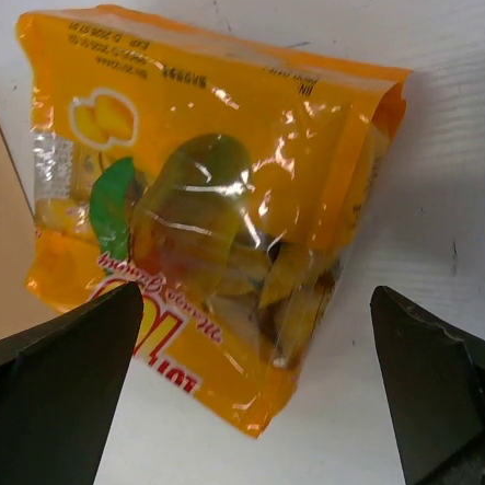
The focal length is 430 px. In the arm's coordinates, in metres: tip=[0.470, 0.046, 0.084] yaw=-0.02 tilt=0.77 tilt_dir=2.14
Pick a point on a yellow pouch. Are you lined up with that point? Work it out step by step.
Yellow pouch: at (206, 159)
Spot straight below the gripper: (261, 292)
Gap right in the picture ≈ -0.014 m
Gap up in the picture ≈ 0.047 m
Picture right, in the arm's axes = (cos(yaw), sin(yaw)) = (cos(-0.02), sin(-0.02)) = (1.000, -0.020)
Picture up, in the arm's axes = (-sin(yaw), cos(yaw)) = (0.020, 1.000)
Move = gap right * picture right + gap up * picture up = -0.014 * (1.000, -0.020) + 0.047 * (0.020, 1.000) = (-0.013, 0.047) m
Goal = tip + move = (0.470, 0.046) + (-0.013, 0.047) = (0.457, 0.093) m
Length of the move = sqrt((-0.013)^2 + 0.047^2) = 0.049 m
Lined up (within 0.02 m)? 0.049 >= 0.02, so no
